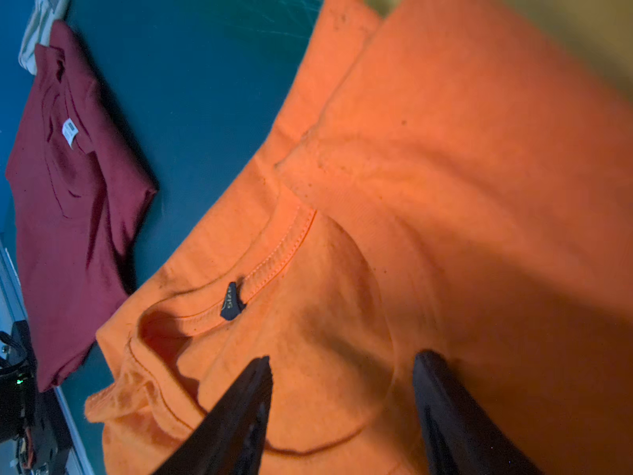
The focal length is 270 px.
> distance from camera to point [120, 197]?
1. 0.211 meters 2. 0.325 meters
1. 0.211 meters
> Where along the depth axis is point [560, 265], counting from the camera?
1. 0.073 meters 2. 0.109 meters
1. 0.073 meters
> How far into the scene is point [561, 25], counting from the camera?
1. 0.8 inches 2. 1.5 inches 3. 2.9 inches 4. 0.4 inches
3. 2.9 inches
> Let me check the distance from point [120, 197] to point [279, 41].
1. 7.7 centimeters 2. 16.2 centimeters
2. 16.2 centimeters
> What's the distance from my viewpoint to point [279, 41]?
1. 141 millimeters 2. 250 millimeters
1. 141 millimeters
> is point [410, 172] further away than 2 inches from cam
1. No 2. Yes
2. Yes
